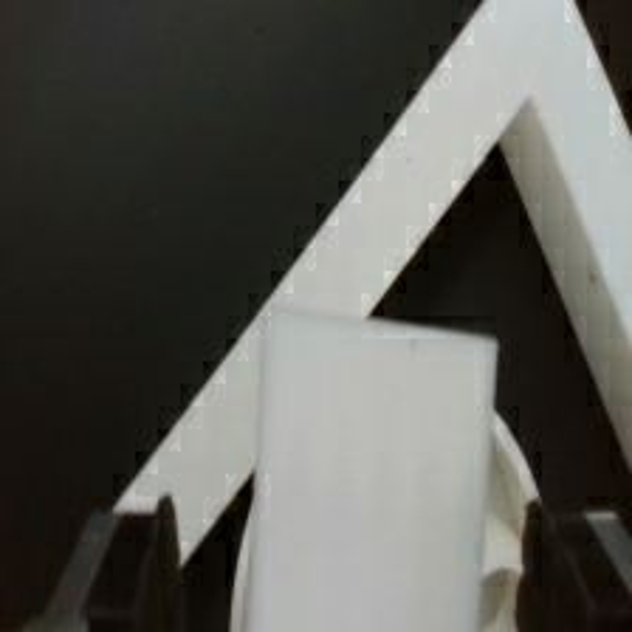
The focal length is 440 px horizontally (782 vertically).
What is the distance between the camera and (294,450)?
0.217 feet

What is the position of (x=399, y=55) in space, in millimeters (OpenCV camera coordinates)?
(28, -51, 159)

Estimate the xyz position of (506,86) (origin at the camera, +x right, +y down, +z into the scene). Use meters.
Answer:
(0.054, -0.037, 0.130)

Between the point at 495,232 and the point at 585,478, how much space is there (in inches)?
2.45

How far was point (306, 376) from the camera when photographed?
65mm

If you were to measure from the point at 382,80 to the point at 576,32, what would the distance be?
0.060 m

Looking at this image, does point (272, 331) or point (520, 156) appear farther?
point (520, 156)

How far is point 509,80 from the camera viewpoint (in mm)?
130

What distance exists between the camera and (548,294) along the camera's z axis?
6.45 inches

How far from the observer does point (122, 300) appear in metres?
0.160

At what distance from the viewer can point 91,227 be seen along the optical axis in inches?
6.26

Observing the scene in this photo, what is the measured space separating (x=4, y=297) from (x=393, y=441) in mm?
156

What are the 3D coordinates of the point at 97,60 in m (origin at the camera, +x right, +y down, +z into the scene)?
(-0.078, -0.049, 0.157)

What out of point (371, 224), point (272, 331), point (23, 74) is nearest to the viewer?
point (272, 331)

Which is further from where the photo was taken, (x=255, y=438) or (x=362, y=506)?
(x=255, y=438)

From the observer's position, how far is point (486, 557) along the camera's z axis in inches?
5.52

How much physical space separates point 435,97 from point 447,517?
8.3 centimetres

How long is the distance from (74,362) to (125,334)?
19 mm

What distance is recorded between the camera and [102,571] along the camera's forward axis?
0.233ft

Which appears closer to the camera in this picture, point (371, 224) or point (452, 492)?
point (452, 492)

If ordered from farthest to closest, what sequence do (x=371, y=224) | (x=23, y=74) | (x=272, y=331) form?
(x=23, y=74) > (x=371, y=224) > (x=272, y=331)

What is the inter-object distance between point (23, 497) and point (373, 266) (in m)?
0.135

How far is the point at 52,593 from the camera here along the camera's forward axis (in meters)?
0.164
